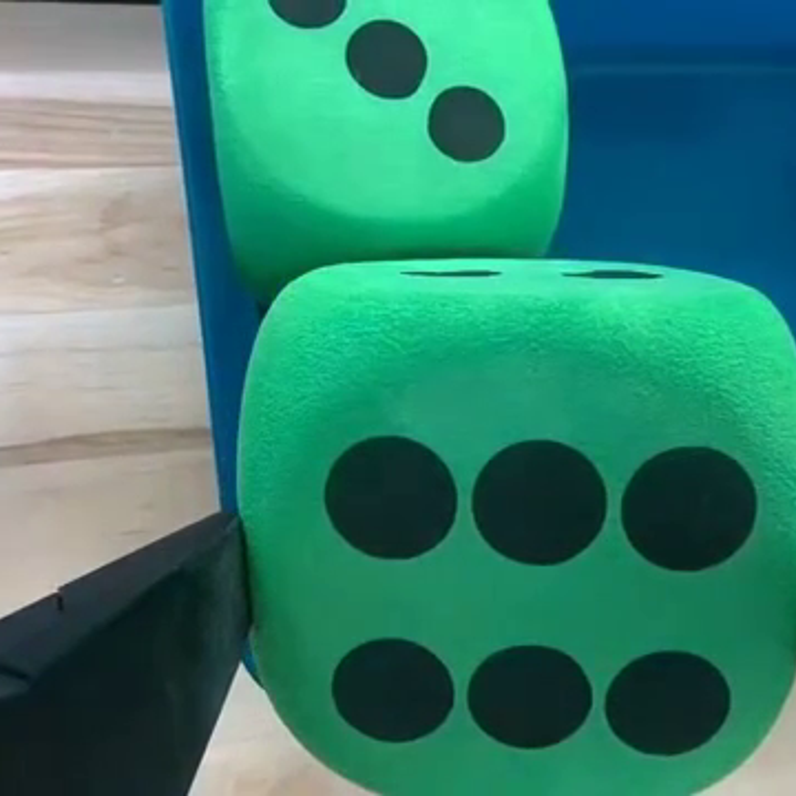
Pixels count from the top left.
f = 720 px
from the fingertips, is the green die @ (x=529, y=467) under 0.9 centimeters away
Yes or no?
Answer:
no
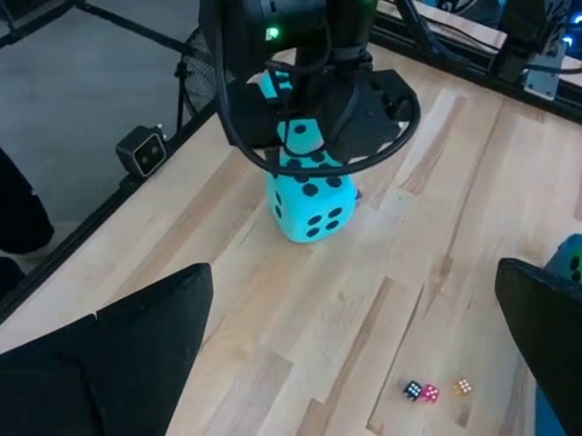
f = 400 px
from the fingertips, is the dice @ (x=414, y=389) under 50 centimeters away
Yes or no?
Answer:
yes
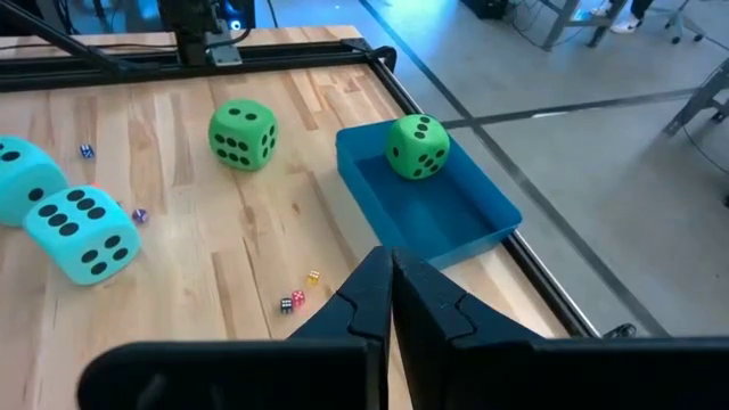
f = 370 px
from the fingertips, is the dice @ (x=76, y=222) under 25 centimeters away
Yes or no?
Answer:
no
